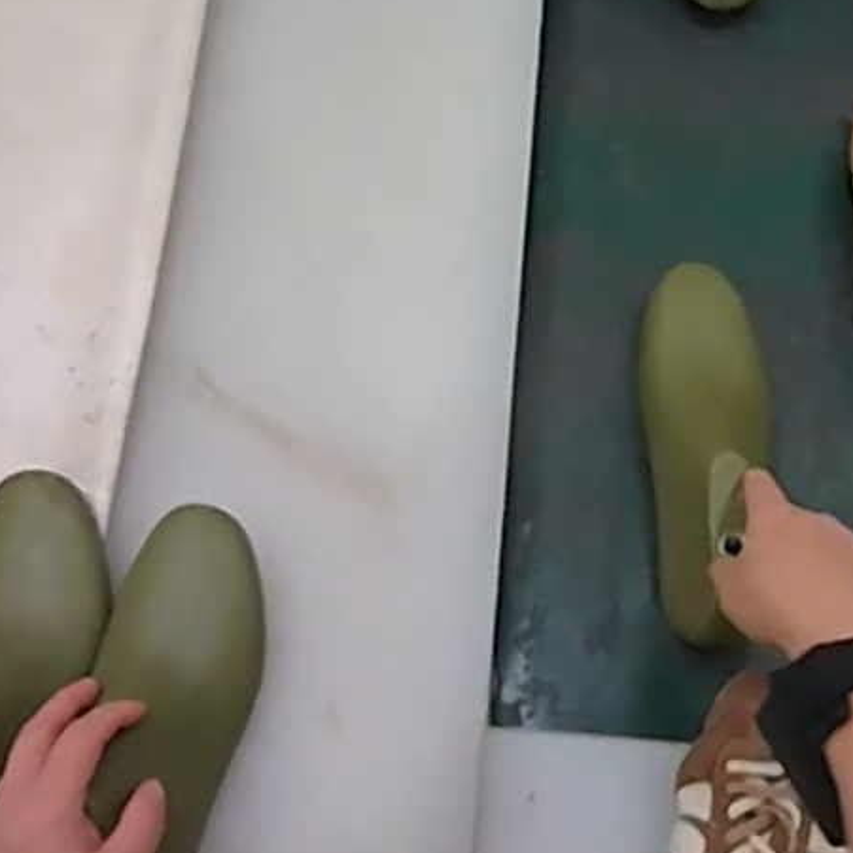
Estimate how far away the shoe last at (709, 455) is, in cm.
64.8
